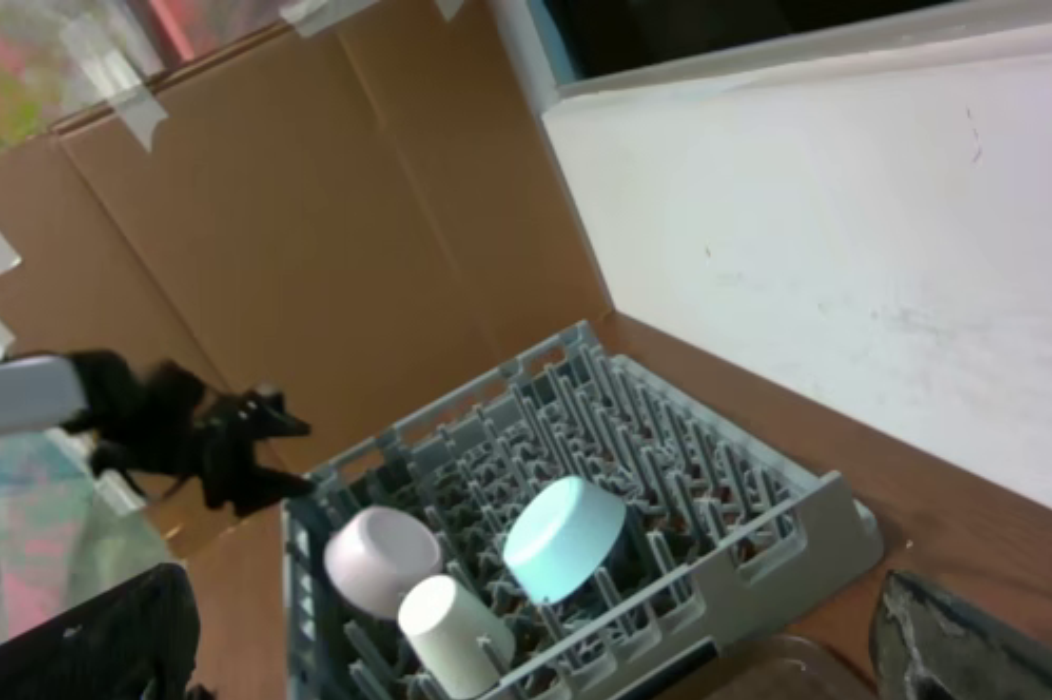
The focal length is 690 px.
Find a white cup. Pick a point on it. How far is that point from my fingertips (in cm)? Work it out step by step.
Where the fingertips would meet: at (523, 628), depth: about 9.5 cm
White cup: at (450, 620), depth: about 54.5 cm
Forward = object depth - fingertip depth = 54.5 - 9.5 = 45.0 cm
Right of the fingertips: about -6.0 cm
Down from the fingertips: about 16.0 cm
Distance = sqrt(forward^2 + right^2 + down^2) = sqrt(45.0^2 + (-6.0)^2 + 16.0^2) = 48.1 cm
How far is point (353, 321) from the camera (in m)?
1.033
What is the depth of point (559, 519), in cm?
55.7
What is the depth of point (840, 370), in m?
0.698
